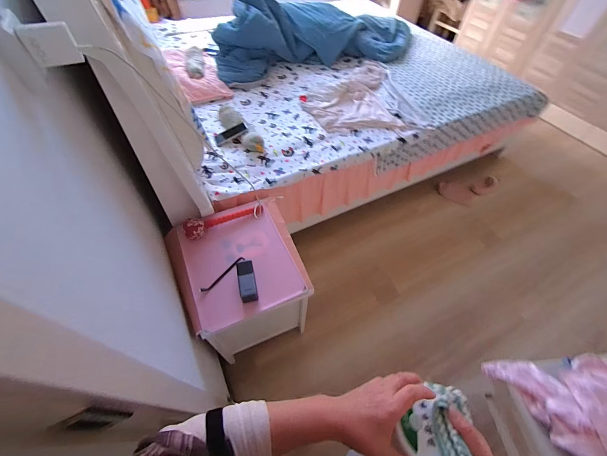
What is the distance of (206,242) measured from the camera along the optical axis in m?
0.965

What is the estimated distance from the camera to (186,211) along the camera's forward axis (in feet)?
3.170

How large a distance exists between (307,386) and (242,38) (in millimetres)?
1809

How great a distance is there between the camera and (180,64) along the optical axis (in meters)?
1.511

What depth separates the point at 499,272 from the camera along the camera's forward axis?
1460mm

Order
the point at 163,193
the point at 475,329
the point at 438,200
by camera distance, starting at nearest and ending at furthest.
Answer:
the point at 163,193 < the point at 475,329 < the point at 438,200

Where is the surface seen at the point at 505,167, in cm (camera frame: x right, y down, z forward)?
(141.9, -42.1, 191.9)

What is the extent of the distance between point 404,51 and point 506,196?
120.3 centimetres

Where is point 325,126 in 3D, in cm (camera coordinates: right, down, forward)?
(10.9, -50.0, 135.5)

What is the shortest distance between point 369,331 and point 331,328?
0.174m

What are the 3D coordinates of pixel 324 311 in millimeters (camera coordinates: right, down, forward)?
(103, 407, 1332)

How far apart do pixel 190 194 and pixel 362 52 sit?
148.4 centimetres

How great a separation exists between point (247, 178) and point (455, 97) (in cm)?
128.1

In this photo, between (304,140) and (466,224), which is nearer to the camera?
(304,140)

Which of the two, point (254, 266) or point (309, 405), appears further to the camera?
point (254, 266)

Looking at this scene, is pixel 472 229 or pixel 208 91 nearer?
pixel 208 91

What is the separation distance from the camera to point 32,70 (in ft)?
1.403

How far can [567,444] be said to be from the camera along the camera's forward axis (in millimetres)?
667

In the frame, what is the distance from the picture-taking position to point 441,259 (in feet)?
5.035

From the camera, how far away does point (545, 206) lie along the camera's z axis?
1.770 metres

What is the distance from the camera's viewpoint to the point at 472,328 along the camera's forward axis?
49.00 inches

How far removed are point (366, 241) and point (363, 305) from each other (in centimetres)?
37.4

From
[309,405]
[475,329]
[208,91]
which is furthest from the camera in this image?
[208,91]
